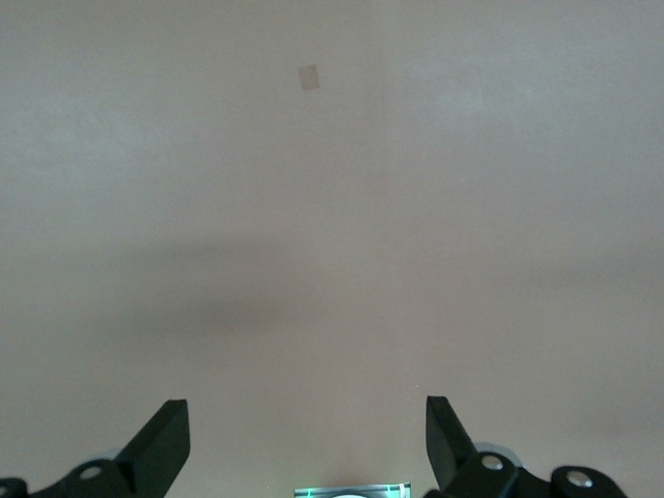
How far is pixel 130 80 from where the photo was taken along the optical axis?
52.0 cm

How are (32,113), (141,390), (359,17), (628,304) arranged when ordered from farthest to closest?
(141,390) > (628,304) > (32,113) > (359,17)

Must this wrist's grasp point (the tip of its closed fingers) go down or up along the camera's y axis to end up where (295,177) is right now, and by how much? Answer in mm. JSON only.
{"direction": "up", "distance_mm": 165}

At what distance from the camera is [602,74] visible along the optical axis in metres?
0.51

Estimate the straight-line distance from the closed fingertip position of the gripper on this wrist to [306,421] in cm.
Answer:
52.1

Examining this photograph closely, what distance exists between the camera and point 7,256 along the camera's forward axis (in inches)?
22.86

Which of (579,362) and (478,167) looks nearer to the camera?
(478,167)

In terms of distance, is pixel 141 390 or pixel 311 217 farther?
pixel 141 390

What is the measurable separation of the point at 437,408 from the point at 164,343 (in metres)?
0.56

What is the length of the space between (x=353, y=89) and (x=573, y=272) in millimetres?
402

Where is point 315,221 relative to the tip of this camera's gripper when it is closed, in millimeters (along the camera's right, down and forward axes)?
(-17, -107, 397)

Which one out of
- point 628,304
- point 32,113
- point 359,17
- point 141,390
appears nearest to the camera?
point 359,17

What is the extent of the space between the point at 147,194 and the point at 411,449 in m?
0.56

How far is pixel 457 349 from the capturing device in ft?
1.99

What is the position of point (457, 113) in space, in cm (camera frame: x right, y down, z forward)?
(15.9, -18.3, 52.4)

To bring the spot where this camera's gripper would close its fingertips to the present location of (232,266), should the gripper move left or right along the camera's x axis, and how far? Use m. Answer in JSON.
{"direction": "left", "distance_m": 0.137}

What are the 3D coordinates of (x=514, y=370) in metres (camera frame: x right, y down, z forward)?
(0.274, 0.180, 0.614)

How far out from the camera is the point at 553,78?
1.679 feet

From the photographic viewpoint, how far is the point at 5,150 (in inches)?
21.43

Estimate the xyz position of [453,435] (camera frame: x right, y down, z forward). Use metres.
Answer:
(0.035, 0.054, 0.119)

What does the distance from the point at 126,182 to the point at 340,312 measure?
0.35 m

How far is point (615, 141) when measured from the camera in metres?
0.53

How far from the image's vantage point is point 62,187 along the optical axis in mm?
555

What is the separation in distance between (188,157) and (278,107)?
14.0 cm

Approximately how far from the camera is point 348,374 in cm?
61.9

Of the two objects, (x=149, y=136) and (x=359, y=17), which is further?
(x=149, y=136)

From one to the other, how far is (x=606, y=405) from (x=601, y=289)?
19.5 cm
